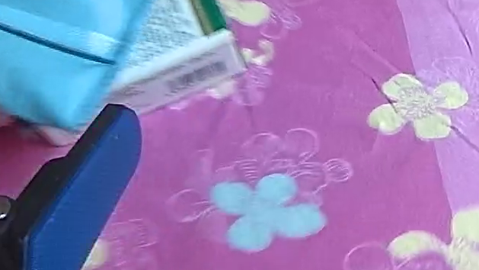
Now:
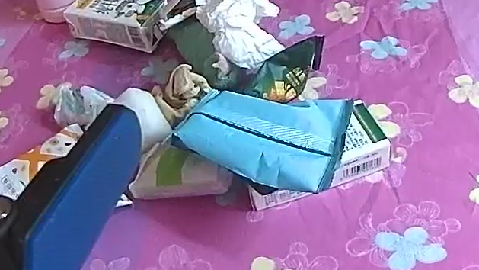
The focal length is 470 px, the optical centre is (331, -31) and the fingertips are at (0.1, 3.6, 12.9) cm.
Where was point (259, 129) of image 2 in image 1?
[26, 28]
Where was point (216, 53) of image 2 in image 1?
out of view
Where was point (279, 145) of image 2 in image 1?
[46, 50]
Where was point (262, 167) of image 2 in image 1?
[9, 86]
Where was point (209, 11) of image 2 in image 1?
out of view
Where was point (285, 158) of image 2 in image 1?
[44, 70]
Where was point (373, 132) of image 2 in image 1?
[208, 19]
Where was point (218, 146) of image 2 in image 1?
out of view
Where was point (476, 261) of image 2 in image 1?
[374, 235]
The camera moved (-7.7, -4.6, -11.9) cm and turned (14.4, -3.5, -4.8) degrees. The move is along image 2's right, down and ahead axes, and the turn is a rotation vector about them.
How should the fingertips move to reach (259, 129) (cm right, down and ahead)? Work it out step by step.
Same point in image 1: (26, 28)
Lens distortion: too large to triangulate
Depth by eye ≈ 28.4 cm
Right of the camera ≈ -4.6 cm
Down from the camera ≈ 10.2 cm
From the fingertips = (right, down, depth) − fingertips = (-4.6, 10.2, 28.4) − (0.1, 3.6, 12.9) = (-4.7, 6.6, 15.5) cm
Between the fingers? no
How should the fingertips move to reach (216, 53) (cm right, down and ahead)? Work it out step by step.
Same point in image 1: out of view, so can't triangulate
Depth by eye ≈ 36.9 cm
Right of the camera ≈ -9.3 cm
Down from the camera ≈ 6.8 cm
From the fingertips = (right, down, depth) − fingertips = (-9.3, 6.8, 36.9) − (0.1, 3.6, 12.9) = (-9.4, 3.2, 24.0) cm
Between the fingers? no
